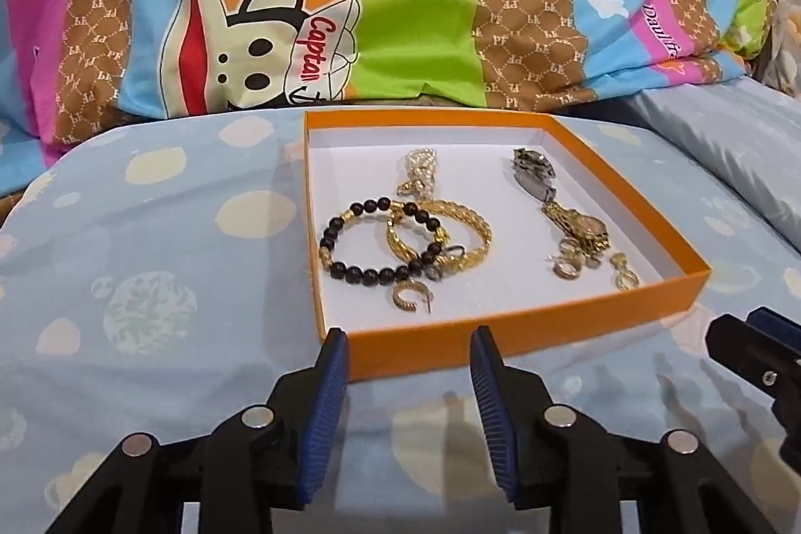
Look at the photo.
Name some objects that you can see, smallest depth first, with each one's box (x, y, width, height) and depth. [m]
black bead bracelet: [318, 197, 130, 90], 0.200 m
gold bracelet: [386, 200, 107, 77], 0.216 m
orange and white box: [304, 107, 406, 273], 0.227 m
gold ring: [552, 255, 31, 26], 0.227 m

